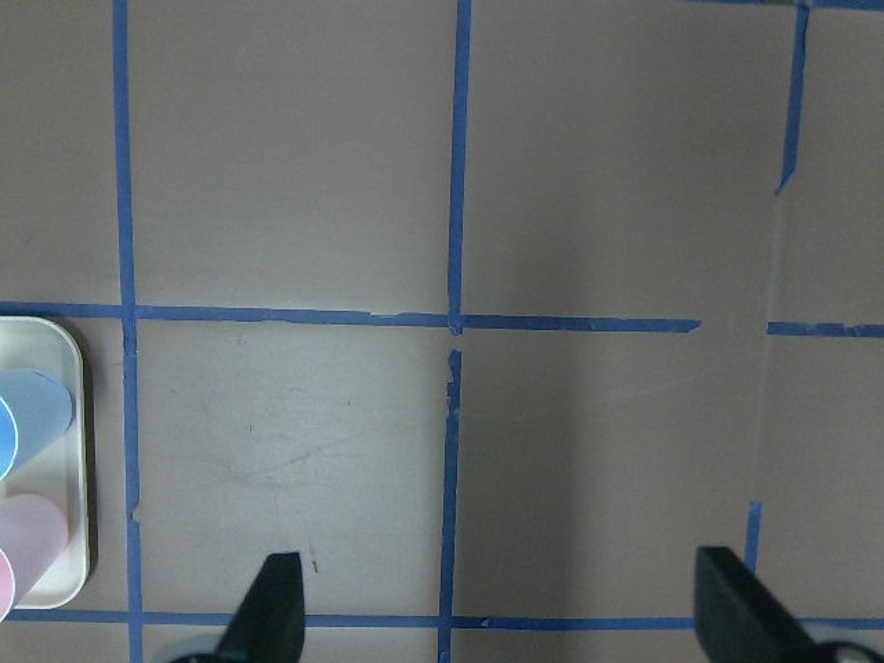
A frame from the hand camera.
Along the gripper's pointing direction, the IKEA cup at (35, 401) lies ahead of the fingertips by 25.6 cm.
